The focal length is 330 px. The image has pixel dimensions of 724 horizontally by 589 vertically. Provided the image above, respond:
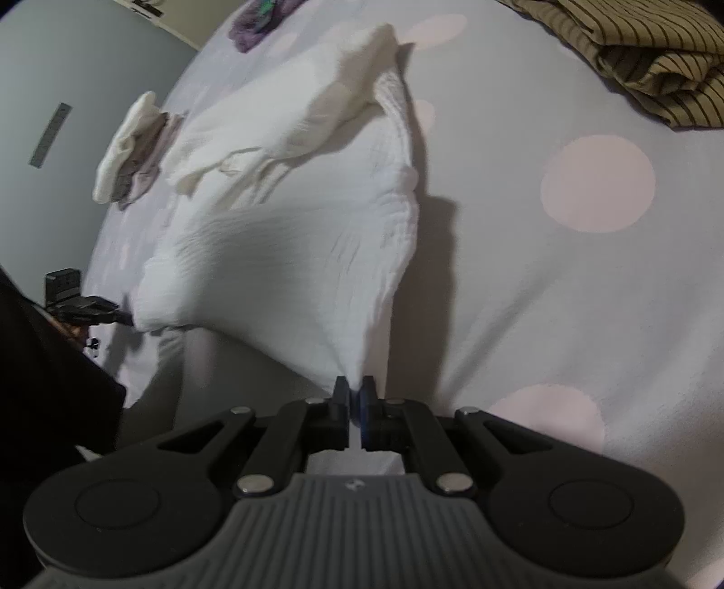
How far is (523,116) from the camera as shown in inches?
7.46

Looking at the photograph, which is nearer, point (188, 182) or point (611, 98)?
point (611, 98)

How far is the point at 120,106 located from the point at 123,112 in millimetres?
46

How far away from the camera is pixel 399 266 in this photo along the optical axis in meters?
0.161

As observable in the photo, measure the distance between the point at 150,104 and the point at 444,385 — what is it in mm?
888

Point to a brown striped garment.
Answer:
(633, 45)

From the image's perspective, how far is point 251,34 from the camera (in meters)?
0.579

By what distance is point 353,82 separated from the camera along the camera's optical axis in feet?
0.829

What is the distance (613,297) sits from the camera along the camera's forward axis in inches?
5.45

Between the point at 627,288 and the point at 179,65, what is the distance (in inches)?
101.85

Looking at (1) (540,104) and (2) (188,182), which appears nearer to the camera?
(1) (540,104)

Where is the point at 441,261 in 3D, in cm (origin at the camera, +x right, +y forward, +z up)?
(5.2, 20.5, 2.6)

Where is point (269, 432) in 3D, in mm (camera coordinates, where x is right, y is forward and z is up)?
(-21, 75, -31)

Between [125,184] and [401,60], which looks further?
[125,184]

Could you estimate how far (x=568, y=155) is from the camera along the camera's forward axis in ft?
0.545

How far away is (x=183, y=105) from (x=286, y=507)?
1103 millimetres

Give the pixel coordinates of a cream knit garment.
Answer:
[295,104]

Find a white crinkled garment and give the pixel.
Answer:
(279, 263)

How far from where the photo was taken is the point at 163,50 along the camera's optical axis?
1508 millimetres

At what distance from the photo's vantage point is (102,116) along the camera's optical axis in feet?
4.621
